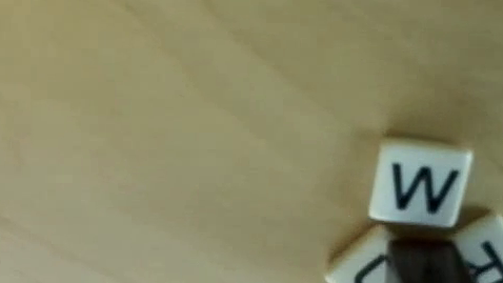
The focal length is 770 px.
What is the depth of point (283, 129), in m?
0.160
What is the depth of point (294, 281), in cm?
18.0
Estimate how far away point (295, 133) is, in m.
0.160
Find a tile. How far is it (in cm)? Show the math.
Pixel: (421, 166)
Opposite edges: (375, 175), (464, 192)
Size in pixels = √((464 - 375)² + (192 - 175)²) = 91 px
True size ≈ 1.9 cm
Depth = focal length · true size / size in pixels = 770 · 1.9 / 91 = 16.1 cm
